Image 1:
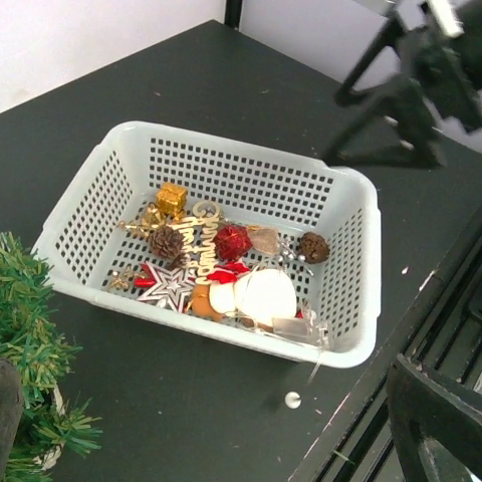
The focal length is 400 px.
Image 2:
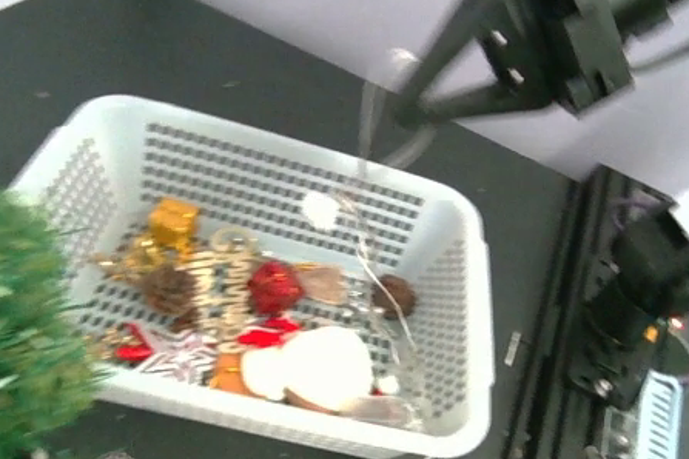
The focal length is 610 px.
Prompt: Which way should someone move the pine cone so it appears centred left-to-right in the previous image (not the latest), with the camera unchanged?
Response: right

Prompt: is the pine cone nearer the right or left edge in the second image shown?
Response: left

